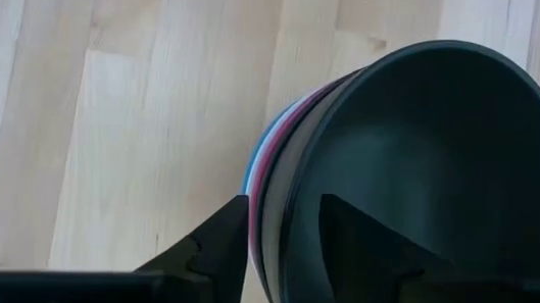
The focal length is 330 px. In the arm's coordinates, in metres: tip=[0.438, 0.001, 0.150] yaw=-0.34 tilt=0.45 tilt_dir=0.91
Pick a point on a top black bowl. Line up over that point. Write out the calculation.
Top black bowl: at (436, 159)
Spot straight below the gripper: (241, 190)
Error right in the image ≈ 0.090 m
Error up in the image ≈ 0.019 m
Image right, in the arm's axes = (cos(yaw), sin(yaw)) = (cos(-0.34), sin(-0.34)) = (0.943, -0.333)
Image up, in the arm's axes = (-sin(yaw), cos(yaw)) = (0.333, 0.943)
Move = error right * image right + error up * image up = 0.090 * (0.943, -0.333) + 0.019 * (0.333, 0.943) = (0.091, -0.012) m
New position = tip + move = (0.438, 0.001) + (0.091, -0.012) = (0.529, -0.011) m
Length of the move = sqrt(0.091^2 + (-0.012)^2) = 0.092 m
Lined up to begin with (within 0.02 m)? 0.092 >= 0.02, so no
